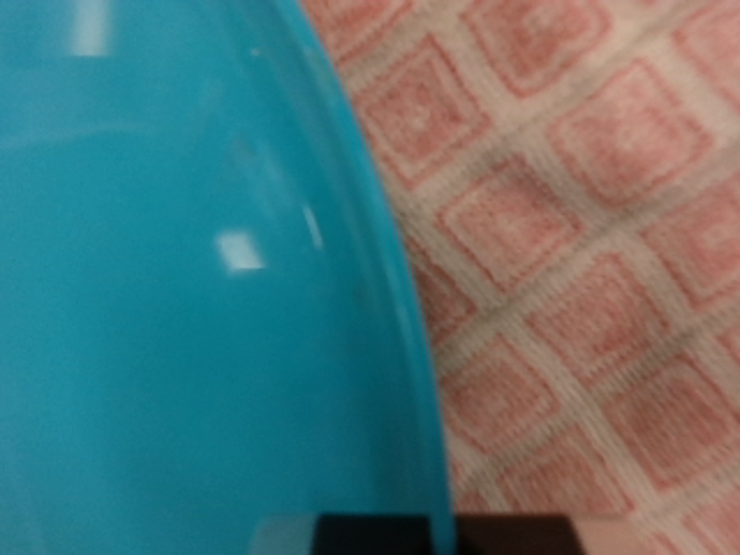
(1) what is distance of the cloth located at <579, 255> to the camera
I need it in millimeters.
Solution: about 113 millimeters
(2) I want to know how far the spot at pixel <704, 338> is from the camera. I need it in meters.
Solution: about 0.111 meters
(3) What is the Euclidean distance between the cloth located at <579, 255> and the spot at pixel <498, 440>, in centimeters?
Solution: about 3.5 centimeters
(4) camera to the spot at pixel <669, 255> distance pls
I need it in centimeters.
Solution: about 11.0 centimeters
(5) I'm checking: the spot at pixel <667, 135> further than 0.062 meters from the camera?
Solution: yes
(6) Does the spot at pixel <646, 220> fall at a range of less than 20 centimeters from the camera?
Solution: yes
